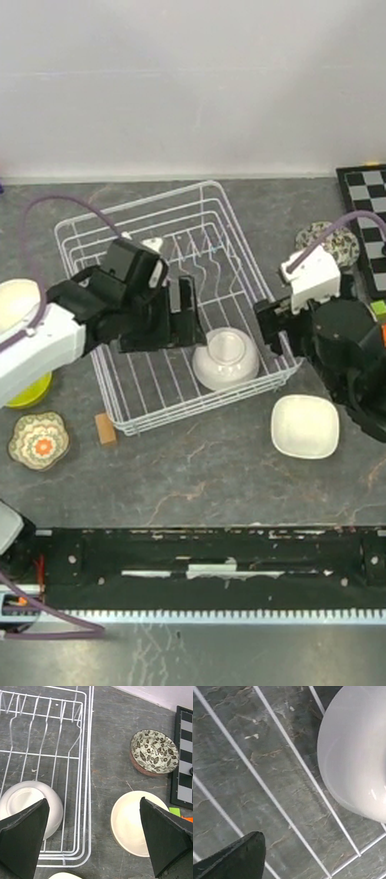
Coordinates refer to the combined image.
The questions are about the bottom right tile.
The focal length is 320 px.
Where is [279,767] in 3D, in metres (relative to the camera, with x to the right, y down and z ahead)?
(-0.006, -0.011, 0.243)

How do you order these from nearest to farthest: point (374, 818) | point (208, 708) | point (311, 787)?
point (374, 818) → point (208, 708) → point (311, 787)

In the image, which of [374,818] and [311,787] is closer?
[374,818]

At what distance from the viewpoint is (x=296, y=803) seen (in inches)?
9.99

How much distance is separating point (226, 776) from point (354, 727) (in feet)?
0.327

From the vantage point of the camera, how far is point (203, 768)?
23.1 centimetres

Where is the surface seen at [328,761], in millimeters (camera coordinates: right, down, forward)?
(25, -13, 202)

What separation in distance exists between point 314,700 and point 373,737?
0.237 feet

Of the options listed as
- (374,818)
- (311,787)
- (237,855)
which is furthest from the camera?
(311,787)

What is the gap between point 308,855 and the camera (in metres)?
0.269

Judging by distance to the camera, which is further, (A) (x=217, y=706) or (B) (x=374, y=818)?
(A) (x=217, y=706)

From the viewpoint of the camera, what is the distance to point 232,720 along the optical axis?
22.7cm

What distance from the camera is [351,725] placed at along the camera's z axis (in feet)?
0.604

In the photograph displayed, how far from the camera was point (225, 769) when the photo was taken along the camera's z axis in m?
0.235

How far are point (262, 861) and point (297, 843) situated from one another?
118 millimetres

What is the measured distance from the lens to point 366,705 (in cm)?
18.2

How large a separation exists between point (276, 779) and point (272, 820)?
3.3 centimetres

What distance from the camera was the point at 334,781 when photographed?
0.668 feet

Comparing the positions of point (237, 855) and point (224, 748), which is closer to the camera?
point (237, 855)

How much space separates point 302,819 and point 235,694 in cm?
10.4

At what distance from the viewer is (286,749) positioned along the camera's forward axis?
240 millimetres

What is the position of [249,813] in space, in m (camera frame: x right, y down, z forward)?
(-0.028, 0.023, 0.247)
